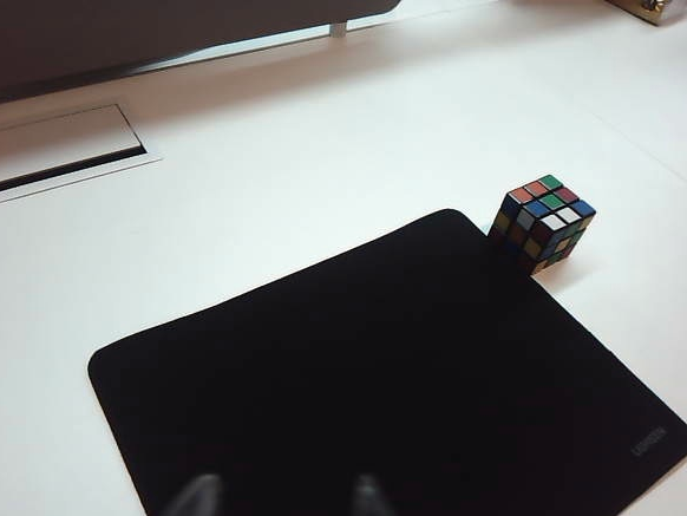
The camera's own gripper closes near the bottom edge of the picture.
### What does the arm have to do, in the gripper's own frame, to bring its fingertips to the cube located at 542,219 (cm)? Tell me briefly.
You'd move 17.8 centimetres right, 9.2 centimetres down and 36.2 centimetres forward.

